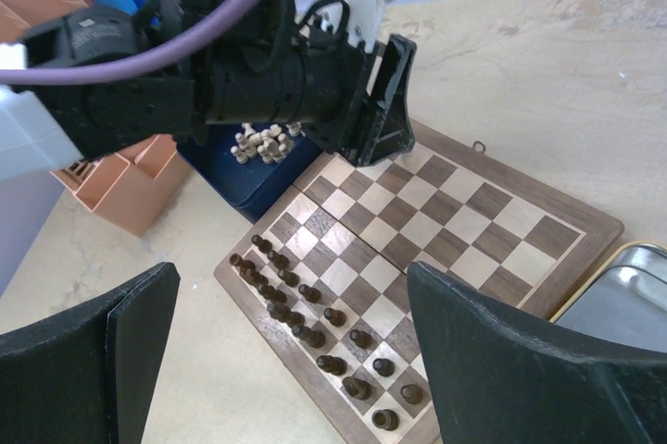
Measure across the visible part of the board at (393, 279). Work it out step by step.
Actual span ~ 28.5 cm
Opposite edges: (300, 382), (500, 163)
Apparent span = sqrt((500 - 300)**2 + (382 - 163)**2) = 297 px
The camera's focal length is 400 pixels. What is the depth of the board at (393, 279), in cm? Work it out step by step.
Depth = focal length * actual span / apparent span = 400 * 28.5 / 297 = 38.4 cm
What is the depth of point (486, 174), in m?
0.389
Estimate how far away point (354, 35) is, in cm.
28.2
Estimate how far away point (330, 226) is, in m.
0.439
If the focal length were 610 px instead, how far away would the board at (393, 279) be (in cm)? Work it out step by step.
Depth = focal length * actual span / apparent span = 610 * 28.5 / 297 = 58.5 cm
